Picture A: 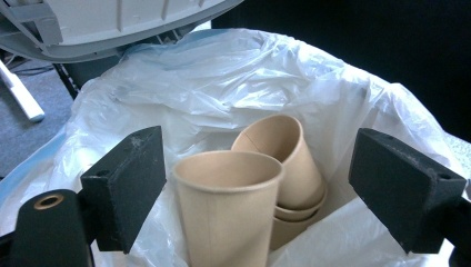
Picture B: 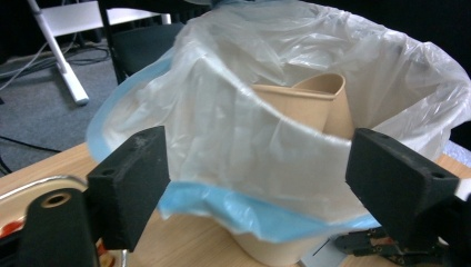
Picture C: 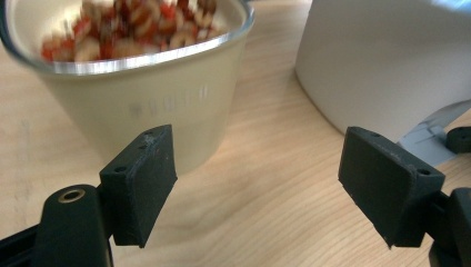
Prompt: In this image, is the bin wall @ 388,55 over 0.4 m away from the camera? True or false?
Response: False.

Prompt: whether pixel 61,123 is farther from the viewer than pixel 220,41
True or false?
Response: True.

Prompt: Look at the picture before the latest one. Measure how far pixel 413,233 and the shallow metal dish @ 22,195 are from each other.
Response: 0.425 m.

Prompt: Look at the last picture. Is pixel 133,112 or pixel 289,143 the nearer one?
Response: Pixel 133,112.

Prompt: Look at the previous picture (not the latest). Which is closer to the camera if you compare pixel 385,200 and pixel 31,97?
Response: Pixel 385,200.

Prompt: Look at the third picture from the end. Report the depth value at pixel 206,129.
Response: 0.225 m.

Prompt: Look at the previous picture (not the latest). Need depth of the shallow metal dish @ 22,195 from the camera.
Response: 0.321 m.

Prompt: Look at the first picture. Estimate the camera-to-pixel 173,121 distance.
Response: 0.207 m.

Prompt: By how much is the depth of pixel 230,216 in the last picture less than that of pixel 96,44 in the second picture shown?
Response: 1.704 m.

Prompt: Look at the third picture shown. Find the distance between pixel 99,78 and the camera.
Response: 0.118 m.

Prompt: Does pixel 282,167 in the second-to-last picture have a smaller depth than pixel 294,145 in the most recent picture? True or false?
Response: True.

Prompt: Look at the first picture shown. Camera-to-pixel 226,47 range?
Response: 0.211 m.

